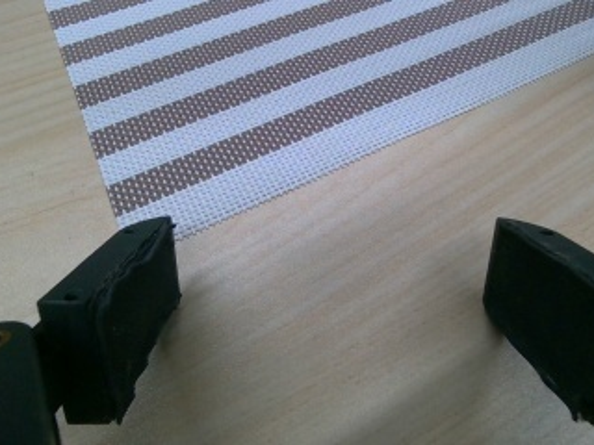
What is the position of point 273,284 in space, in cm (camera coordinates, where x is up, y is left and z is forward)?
(-1.6, 0.6, 10.5)

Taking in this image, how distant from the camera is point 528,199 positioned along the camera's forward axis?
0.385 ft

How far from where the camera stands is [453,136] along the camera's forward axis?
0.128 m

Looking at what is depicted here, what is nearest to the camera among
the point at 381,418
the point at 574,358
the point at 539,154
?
the point at 574,358

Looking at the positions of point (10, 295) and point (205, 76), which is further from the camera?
point (205, 76)

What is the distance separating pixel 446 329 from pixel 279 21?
125 millimetres

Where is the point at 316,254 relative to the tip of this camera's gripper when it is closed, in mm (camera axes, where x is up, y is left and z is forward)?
(-1, 5, -4)

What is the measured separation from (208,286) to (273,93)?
70 mm

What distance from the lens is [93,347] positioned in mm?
64

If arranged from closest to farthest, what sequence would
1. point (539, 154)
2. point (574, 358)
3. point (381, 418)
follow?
1. point (574, 358)
2. point (381, 418)
3. point (539, 154)

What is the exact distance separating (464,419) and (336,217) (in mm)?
58

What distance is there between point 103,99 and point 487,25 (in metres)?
0.144

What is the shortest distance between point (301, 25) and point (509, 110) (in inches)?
3.20

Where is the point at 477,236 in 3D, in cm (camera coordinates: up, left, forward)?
(-0.4, -5.1, 11.2)

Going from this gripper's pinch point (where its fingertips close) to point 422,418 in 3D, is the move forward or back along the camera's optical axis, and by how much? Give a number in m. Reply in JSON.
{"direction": "back", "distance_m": 0.023}

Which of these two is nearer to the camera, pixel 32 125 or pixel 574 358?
pixel 574 358

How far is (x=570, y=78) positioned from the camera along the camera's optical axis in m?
0.141

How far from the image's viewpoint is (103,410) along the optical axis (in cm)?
6.7

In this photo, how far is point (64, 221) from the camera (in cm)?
11.4

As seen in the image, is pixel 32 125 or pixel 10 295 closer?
pixel 10 295

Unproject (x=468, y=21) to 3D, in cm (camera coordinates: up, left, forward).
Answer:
(7.8, -6.7, 15.5)

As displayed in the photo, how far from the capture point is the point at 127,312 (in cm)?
7.1

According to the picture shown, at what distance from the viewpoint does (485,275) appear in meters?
0.107

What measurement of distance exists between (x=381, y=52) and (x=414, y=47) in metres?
0.013

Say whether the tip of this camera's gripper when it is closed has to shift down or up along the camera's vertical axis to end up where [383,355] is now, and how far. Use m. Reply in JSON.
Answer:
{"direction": "down", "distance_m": 0.025}

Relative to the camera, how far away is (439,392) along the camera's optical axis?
0.093 m

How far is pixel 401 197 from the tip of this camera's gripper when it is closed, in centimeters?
2.6
